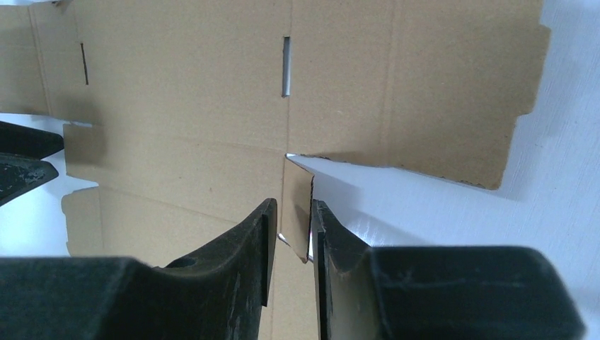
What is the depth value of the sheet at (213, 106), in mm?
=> about 182 millimetres
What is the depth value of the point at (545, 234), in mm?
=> about 124 millimetres
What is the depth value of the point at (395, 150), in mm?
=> about 141 millimetres
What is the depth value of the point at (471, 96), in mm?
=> about 121 millimetres
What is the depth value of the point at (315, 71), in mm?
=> about 151 millimetres
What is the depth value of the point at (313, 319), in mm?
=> about 183 millimetres
